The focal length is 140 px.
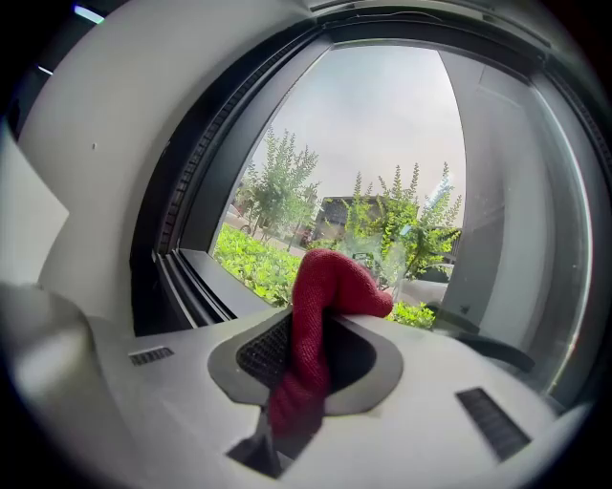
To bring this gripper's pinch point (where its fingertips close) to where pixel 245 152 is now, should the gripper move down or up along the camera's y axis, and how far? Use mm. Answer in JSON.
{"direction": "up", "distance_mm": 213}

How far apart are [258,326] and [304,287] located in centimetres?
3.8

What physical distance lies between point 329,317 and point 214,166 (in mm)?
257

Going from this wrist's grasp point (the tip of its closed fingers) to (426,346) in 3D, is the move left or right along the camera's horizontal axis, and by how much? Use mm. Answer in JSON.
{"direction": "right", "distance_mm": 55}

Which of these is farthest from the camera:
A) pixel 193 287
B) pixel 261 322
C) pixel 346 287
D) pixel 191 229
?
pixel 191 229

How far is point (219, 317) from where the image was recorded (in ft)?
0.350

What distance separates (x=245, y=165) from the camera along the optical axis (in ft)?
0.789

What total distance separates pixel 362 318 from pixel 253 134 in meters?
0.318

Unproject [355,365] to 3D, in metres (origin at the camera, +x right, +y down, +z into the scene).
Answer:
(0.024, 0.066, 0.060)

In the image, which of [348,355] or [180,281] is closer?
[348,355]

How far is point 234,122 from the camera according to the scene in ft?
0.611

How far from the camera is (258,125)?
0.739ft

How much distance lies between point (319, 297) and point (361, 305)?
0.096 feet

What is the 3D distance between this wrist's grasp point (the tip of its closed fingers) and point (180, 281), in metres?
0.144

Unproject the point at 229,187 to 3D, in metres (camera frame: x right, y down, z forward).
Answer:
(-0.141, -0.093, 0.232)

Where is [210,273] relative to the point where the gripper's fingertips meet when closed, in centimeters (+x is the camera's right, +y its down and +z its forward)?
(-12.0, -0.9, 5.7)

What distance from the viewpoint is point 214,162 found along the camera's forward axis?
0.623ft

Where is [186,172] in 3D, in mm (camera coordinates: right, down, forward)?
(-175, -96, 159)

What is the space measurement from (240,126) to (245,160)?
6.2 centimetres

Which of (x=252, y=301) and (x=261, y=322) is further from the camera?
(x=252, y=301)

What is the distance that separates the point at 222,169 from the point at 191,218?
9.4cm

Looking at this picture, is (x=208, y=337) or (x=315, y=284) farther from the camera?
(x=315, y=284)

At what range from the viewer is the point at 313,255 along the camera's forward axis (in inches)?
4.06

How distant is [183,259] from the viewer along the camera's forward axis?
0.553ft

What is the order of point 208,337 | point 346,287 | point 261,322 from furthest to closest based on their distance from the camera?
point 346,287
point 261,322
point 208,337

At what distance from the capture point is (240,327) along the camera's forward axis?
65 mm

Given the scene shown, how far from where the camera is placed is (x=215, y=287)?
0.456 ft
